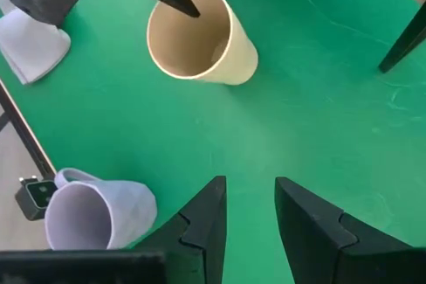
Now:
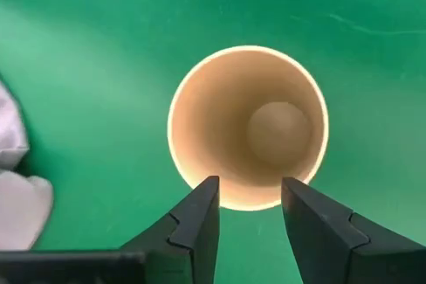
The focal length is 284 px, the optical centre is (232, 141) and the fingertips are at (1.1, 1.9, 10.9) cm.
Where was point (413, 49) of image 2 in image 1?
[346, 40]
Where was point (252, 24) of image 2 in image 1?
out of view
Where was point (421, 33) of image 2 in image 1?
[356, 32]
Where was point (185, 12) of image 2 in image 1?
out of view
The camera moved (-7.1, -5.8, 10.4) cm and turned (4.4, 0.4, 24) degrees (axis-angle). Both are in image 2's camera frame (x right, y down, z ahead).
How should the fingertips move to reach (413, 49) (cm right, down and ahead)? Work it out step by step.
In image 1: (346, 40)
Lens distortion: small
Without the rotation = (346, 40) rotated by (-4.4, -0.4, -24) degrees = (296, 28)
Disparity in x = 296 − 413 = -117 px
Pixels from centre = 296 − 232 = 64 px
Depth = (focal length × move right − pixels from centre × move ahead) / disparity = (284 × (-7.1) − 64 × 10.4) / (-117) = (-2016.4 − 665.6) / (-117) = -2682 / (-117) = 22.9 cm
Right of the camera = (x − centre x) × depth / focal length = (413 − 232) × 22.9 / 284 = 14.6 cm
Down from the camera = (y − centre y) × depth / focal length = (49 − 141) × 22.9 / 284 = -7.4 cm
From the fingertips = (right, down, depth) − fingertips = (14.6, -7.4, 22.9) − (1.1, 1.9, 10.9) = (13.5, -9.3, 12.0) cm
Would the fingertips close on that exact spot? no
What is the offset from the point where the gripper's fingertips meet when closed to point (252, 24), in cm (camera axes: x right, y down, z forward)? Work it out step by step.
In image 1: out of view, so can't triangulate
Depth ≈ 26.0 cm
Right of the camera = (x − centre x) × depth / focal length = (252 − 232) × 26.0 / 284 = 1.8 cm
Down from the camera = (y − centre y) × depth / focal length = (24 − 141) × 26.0 / 284 = -10.7 cm
From the fingertips = (right, down, depth) − fingertips = (1.8, -10.7, 26.0) − (1.1, 1.9, 10.9) = (0.7, -12.6, 15.1) cm
Would the fingertips close on that exact spot? no
